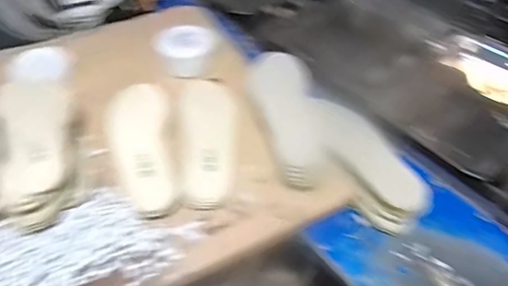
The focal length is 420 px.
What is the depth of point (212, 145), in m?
0.627
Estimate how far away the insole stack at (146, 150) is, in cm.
62.6
